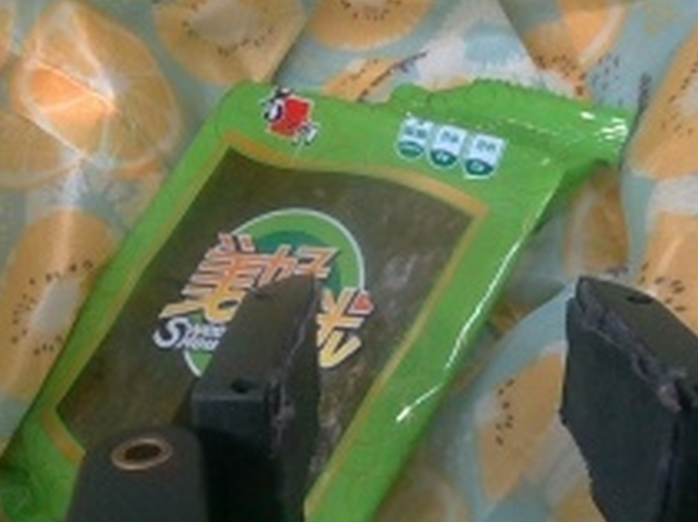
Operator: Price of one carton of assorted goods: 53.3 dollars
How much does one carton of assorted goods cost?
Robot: One carton of assorted goods costs 53.3 dollars.
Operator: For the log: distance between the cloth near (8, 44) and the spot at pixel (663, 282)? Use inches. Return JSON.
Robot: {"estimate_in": 6.5}
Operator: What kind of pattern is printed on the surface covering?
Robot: It is printed with orange and yellow fruit slices on a pale blue-green background.
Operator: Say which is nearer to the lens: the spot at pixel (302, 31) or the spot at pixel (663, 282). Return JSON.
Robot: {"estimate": "spot at pixel (663, 282)"}
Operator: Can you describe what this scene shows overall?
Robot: A shiny green packet with a dark central panel and stylised lettering lies on a fruit-patterned covering. Two dark gripper jaws reach in from the lower part of the view, one of them overlapping the packet. Part of another dark piece with a metal-ringed hole is visible at the bottom left.
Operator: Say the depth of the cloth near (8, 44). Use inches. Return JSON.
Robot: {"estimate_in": 7.4}
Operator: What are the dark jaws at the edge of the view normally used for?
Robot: Gripping and picking up objects
